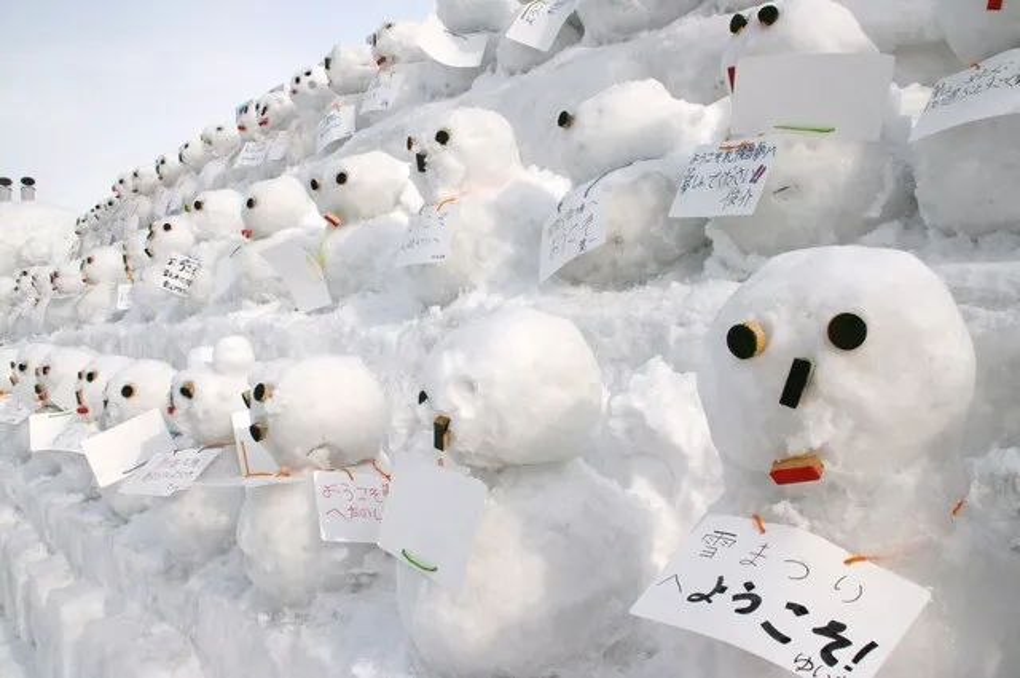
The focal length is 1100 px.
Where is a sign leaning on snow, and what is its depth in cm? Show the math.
Pixel: (724, 179)
Opposite edges: (670, 212), (778, 147)
Span in pixels = √((778 − 670)² + (212 − 147)²) = 126 px
Actual span ≈ 12.3 cm
Depth = focal length × actual span / span in pixels = 1100 × 12.3 / 126 = 107.4 cm
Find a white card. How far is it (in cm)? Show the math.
Pixel: (812, 94)
Opposite edges: (733, 98), (888, 93)
Span in pixels = √((888 − 733)² + (98 − 93)²) = 155 px
Actual span ≈ 14.3 cm
Depth = focal length × actual span / span in pixels = 1100 × 14.3 / 155 = 101.5 cm
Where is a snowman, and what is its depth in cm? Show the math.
Pixel: (305, 445)
Opposite edges: (289, 605), (330, 356)
Span in pixels = √((330 − 289)² + (605 − 356)²) = 252 px
Actual span ≈ 26.3 cm
Depth = focal length × actual span / span in pixels = 1100 × 26.3 / 252 = 114.8 cm
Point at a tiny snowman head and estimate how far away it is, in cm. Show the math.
Pixel: (835, 364)
Opposite edges: (698, 393), (969, 335)
Span in pixels = √((969 − 698)² + (393 − 335)²) = 277 px
Actual span ≈ 18.9 cm
Depth = focal length × actual span / span in pixels = 1100 × 18.9 / 277 = 75.1 cm
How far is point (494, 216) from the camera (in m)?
1.385
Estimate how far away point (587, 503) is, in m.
0.958
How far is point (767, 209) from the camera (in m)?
1.057
